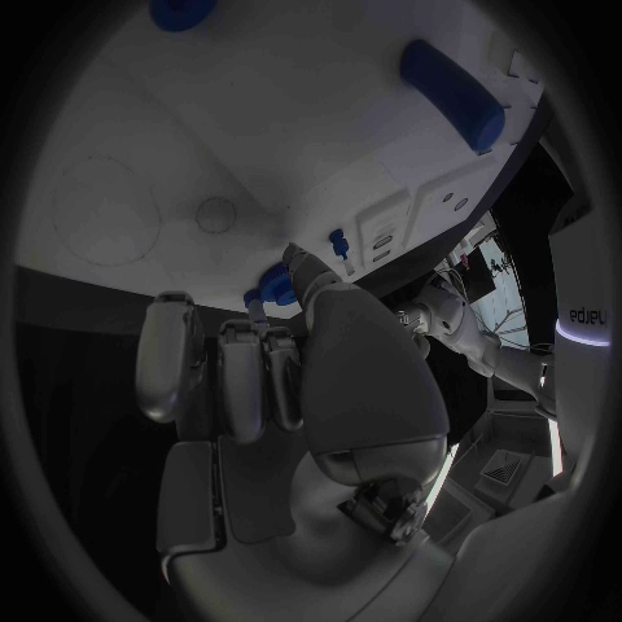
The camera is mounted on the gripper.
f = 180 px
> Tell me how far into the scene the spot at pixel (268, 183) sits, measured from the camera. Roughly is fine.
67 mm or so.
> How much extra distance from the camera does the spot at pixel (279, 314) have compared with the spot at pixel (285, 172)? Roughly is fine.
234 mm.
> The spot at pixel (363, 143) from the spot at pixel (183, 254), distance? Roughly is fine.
Looks like 113 mm.
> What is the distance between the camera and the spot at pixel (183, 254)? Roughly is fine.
Roughly 94 mm from the viewpoint.
